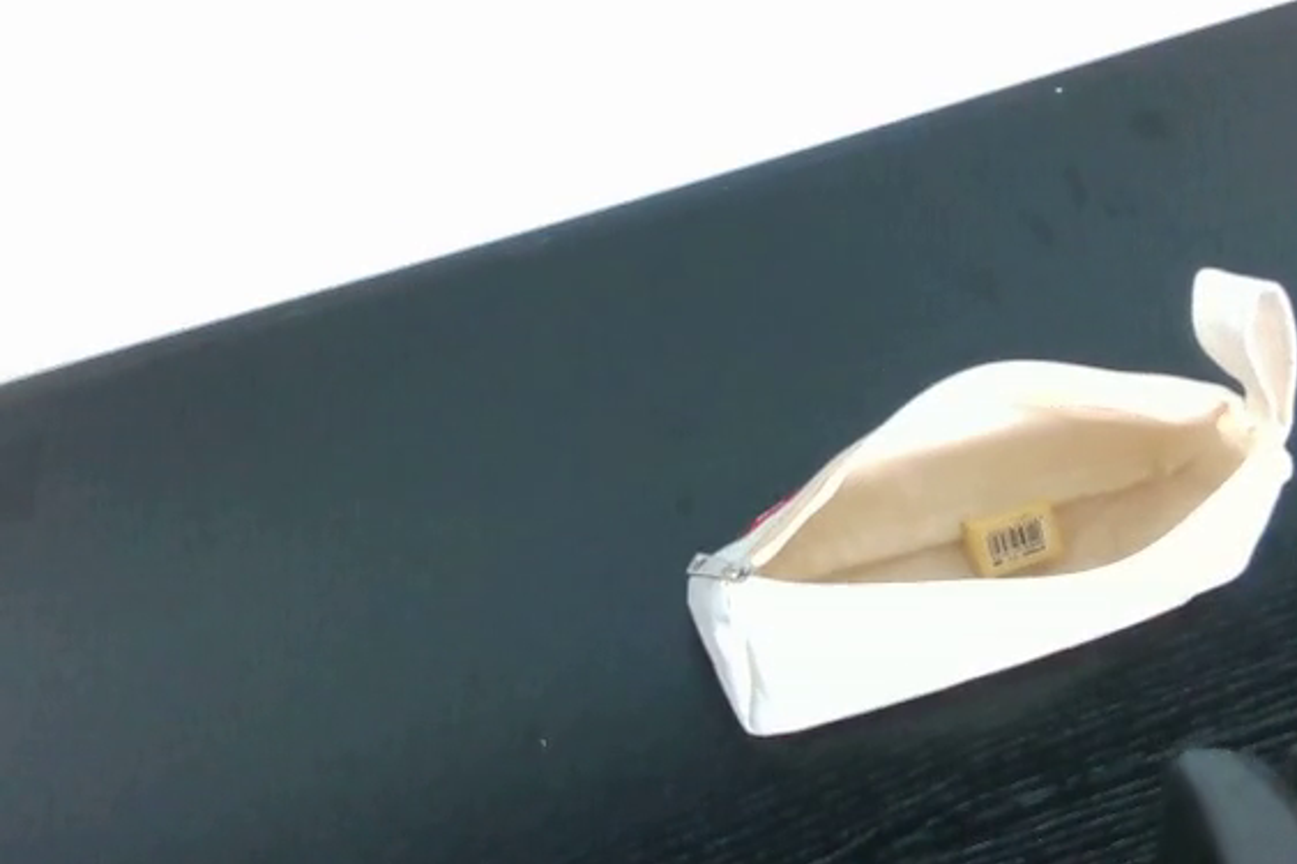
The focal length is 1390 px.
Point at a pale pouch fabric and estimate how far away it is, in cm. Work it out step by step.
Location: (1129, 487)
Endpoints: (956, 377), (1069, 646)
Size in the image = √((1069 − 956)² + (646 − 377)²) = 292 px
True size ≈ 9.6 cm
Distance from the camera = focal length × true size ÷ size in the image = 1390 × 9.6 ÷ 292 = 45.7 cm
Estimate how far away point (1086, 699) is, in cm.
51.6
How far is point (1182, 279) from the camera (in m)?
0.585
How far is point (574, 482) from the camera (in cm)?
55.2
